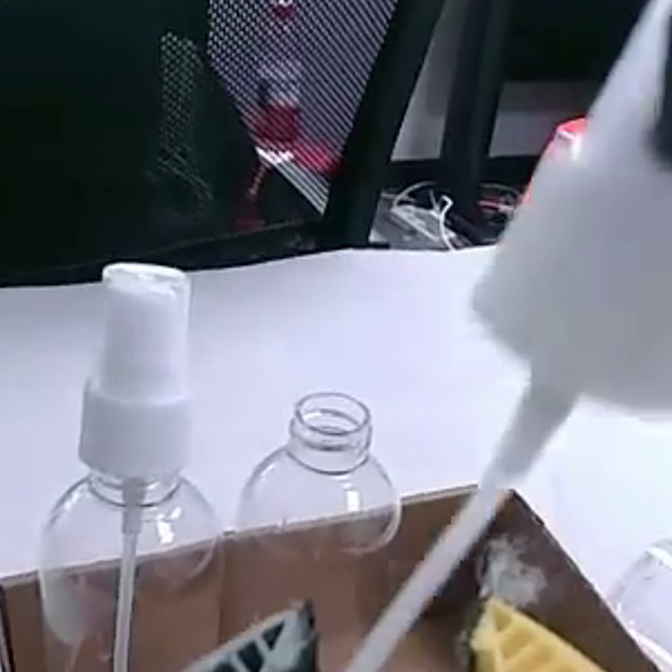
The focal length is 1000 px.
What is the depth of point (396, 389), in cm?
46.1
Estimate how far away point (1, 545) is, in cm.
34.4
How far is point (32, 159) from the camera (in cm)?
58.4
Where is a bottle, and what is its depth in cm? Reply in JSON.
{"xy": [132, 530], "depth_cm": 22.2}
